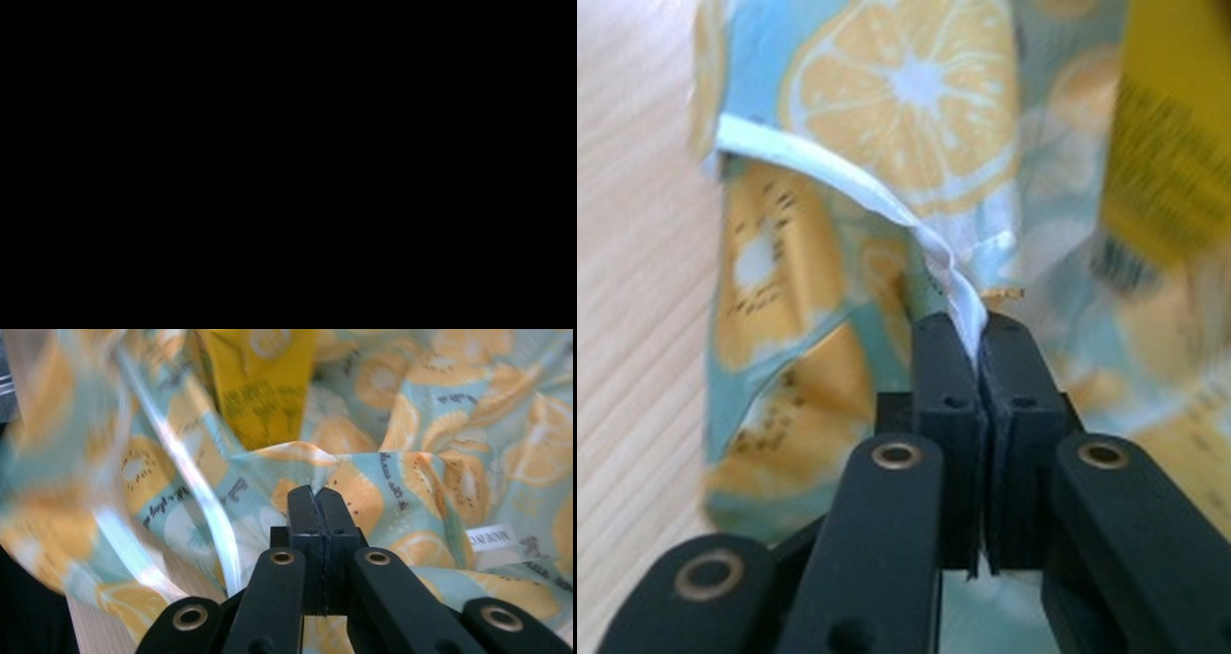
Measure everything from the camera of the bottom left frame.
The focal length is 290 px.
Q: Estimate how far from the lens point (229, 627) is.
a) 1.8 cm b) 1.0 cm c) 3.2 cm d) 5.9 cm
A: d
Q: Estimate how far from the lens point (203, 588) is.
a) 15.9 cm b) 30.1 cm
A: a
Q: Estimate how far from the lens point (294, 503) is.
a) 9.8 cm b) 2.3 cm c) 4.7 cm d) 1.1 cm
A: a
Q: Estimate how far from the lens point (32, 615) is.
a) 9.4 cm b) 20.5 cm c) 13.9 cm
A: b
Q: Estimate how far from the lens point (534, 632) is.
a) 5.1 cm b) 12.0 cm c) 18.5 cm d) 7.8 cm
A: a
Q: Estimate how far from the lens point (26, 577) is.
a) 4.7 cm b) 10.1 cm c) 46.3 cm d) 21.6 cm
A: d
